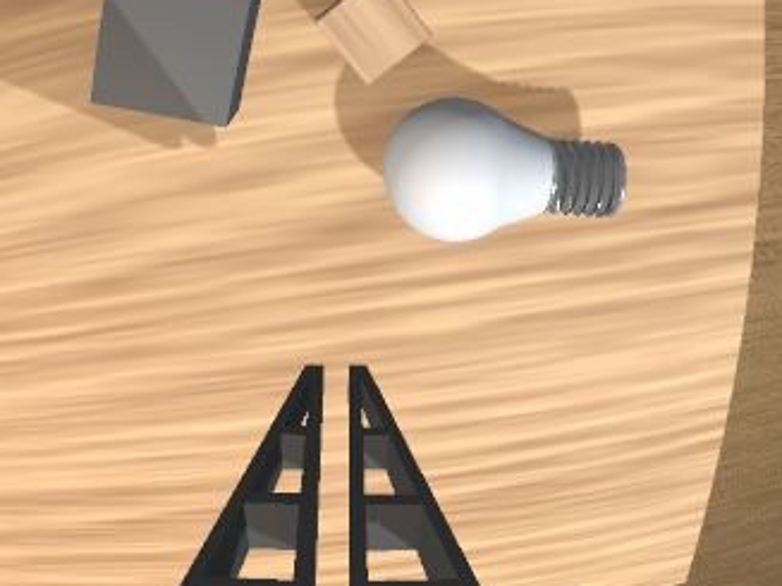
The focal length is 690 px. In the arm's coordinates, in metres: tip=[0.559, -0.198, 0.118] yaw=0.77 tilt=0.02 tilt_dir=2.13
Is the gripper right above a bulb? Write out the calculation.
Bulb: at (491, 171)
Going straight down, the gripper lands at: (338, 246)
Offset right in the image ≈ 0.045 m
Offset up in the image ≈ 0.043 m
Image right, in the arm's axes = (cos(yaw), sin(yaw)) = (cos(0.77), sin(0.77)) = (0.718, 0.696)
Image up, in the arm's axes = (-sin(yaw), cos(yaw)) = (-0.696, 0.718)
Move = offset right * image right + offset up * image up = 0.045 * (0.718, 0.696) + 0.043 * (-0.696, 0.718) = (0.002, 0.062) m
Goal = tip + move = (0.559, -0.198) + (0.002, 0.062) = (0.561, -0.136) m
Distance to move = sqrt(0.002^2 + 0.062^2) = 0.062 m
Lined up (within 0.02 m)? 0.062 >= 0.02, so no
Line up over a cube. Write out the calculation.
Cube: at (374, 27)
Going straight down, the gripper lands at: (338, 246)
Offset right in the image ≈ 0.010 m
Offset up in the image ≈ 0.082 m
Image right, in the arm's axes = (cos(yaw), sin(yaw)) = (cos(0.77), sin(0.77)) = (0.718, 0.696)
Image up, in the arm's axes = (-sin(yaw), cos(yaw)) = (-0.696, 0.718)
Move = offset right * image right + offset up * image up = 0.010 * (0.718, 0.696) + 0.082 * (-0.696, 0.718) = (-0.050, 0.066) m
Goal = tip + move = (0.559, -0.198) + (-0.050, 0.066) = (0.509, -0.132) m
Distance to move = sqrt((-0.050)^2 + 0.066^2) = 0.083 m
Already lined up (within 0.02 m)? 0.083 >= 0.02, so no
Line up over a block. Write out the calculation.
Block: at (175, 44)
Going straight down, the gripper lands at: (338, 246)
Offset right in the image ≈ -0.049 m
Offset up in the image ≈ 0.078 m
Image right, in the arm's axes = (cos(yaw), sin(yaw)) = (cos(0.77), sin(0.77)) = (0.718, 0.696)
Image up, in the arm's axes = (-sin(yaw), cos(yaw)) = (-0.696, 0.718)
Move = offset right * image right + offset up * image up = -0.049 * (0.718, 0.696) + 0.078 * (-0.696, 0.718) = (-0.089, 0.022) m
Goal = tip + move = (0.559, -0.198) + (-0.089, 0.022) = (0.470, -0.176) m
Distance to move = sqrt((-0.089)^2 + 0.022^2) = 0.092 m
Already lined up (within 0.02 m)? 0.092 >= 0.02, so no
